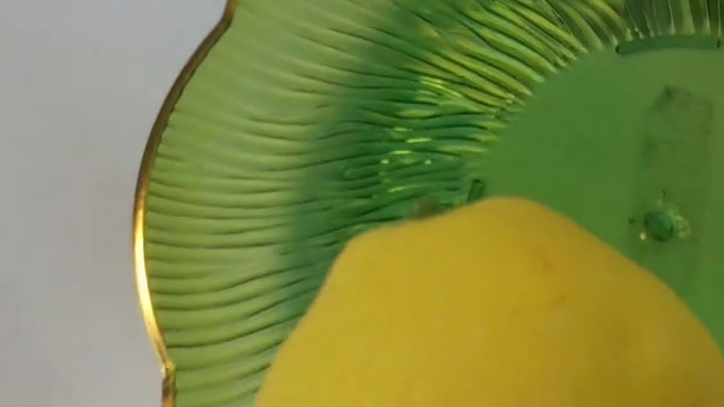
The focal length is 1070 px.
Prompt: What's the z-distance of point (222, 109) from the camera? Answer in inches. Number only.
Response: 8.7

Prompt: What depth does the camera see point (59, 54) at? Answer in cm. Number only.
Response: 32.9

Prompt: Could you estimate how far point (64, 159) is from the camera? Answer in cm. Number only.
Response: 31.2

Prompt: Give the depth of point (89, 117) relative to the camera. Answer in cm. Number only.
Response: 31.7

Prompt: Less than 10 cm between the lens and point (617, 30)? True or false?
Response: false

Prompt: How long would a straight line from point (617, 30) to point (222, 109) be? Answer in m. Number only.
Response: 0.094

